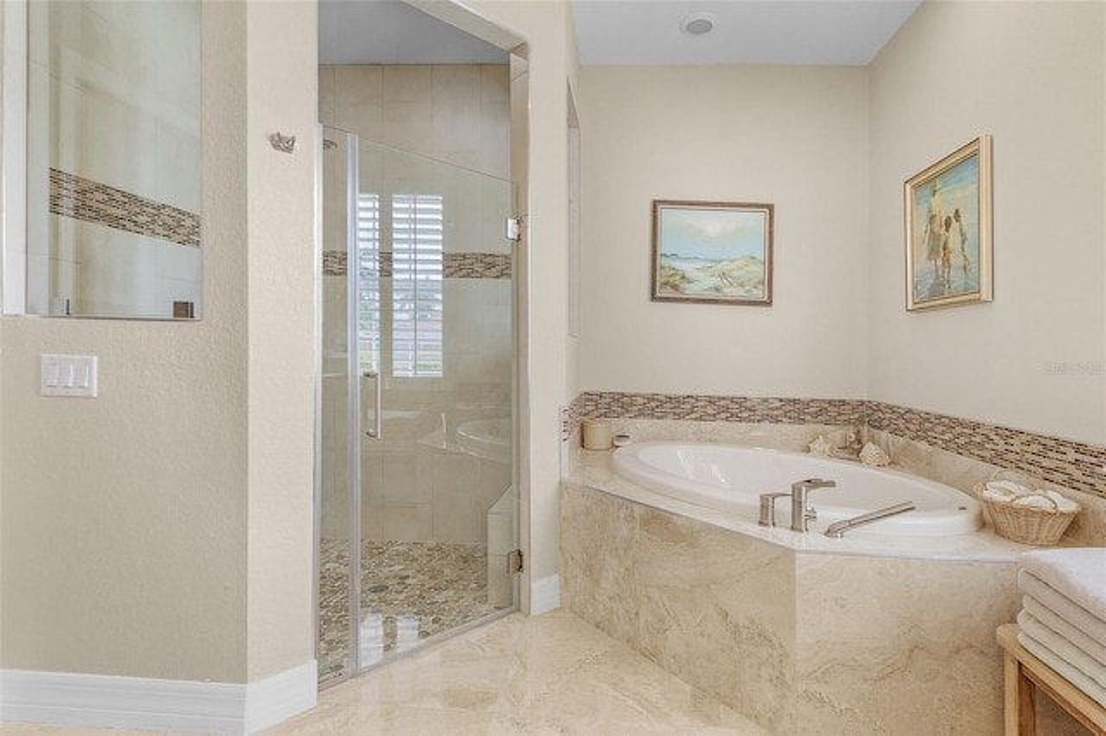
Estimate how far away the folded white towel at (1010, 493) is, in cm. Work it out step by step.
Endpoints: (983, 488), (1031, 493)
True size ≈ 15.0 cm
Size in pixels = √((1031 − 983)² + (493 − 488)²) = 48 px
Focal length ≈ 590 px
Distance = focal length × true size / size in pixels = 590 × 15.0 / 48 = 184.4 cm
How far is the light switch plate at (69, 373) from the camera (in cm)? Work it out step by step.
Endpoints: (40, 376), (97, 376)
True size ≈ 16.5 cm
Size in pixels = 97 − 40 = 57 px
Distance = focal length × true size / size in pixels = 590 × 16.5 / 57 = 170.8 cm
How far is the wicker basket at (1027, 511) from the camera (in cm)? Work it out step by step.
Endpoints: (974, 490), (1075, 518)
True size ≈ 30.1 cm
Size in pixels = √((1075 − 974)² + (518 − 490)²) = 105 px
Distance = focal length × true size / size in pixels = 590 × 30.1 / 105 = 169.1 cm
